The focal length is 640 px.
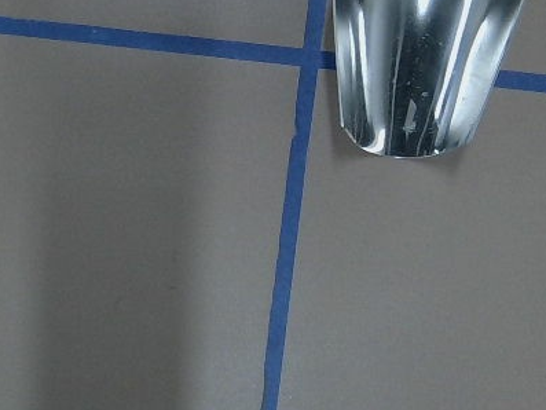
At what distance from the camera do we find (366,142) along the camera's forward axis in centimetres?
34.3

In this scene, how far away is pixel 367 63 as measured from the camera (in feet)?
1.083

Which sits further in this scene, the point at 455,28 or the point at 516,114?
the point at 516,114

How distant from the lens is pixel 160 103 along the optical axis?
1.171 ft

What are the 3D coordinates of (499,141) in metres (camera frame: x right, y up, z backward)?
(0.126, 0.036, -0.360)

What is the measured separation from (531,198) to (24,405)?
31.3 cm

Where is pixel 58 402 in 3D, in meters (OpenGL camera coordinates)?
(-0.125, -0.115, -0.370)

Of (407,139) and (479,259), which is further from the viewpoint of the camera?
(479,259)

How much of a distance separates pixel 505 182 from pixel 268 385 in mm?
176

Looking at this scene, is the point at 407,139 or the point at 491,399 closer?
the point at 407,139

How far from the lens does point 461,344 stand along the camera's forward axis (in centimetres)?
37.0

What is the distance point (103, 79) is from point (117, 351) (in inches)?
6.18

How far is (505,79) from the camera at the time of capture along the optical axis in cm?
35.7

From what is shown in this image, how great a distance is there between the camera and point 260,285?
366 millimetres

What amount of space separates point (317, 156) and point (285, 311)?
0.090 metres

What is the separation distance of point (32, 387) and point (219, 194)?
157 mm

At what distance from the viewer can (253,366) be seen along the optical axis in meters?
0.370

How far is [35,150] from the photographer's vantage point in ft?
1.176

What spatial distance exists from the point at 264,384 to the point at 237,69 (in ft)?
0.592

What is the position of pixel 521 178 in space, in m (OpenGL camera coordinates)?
(0.138, 0.015, -0.362)

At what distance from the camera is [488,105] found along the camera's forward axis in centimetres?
35.9
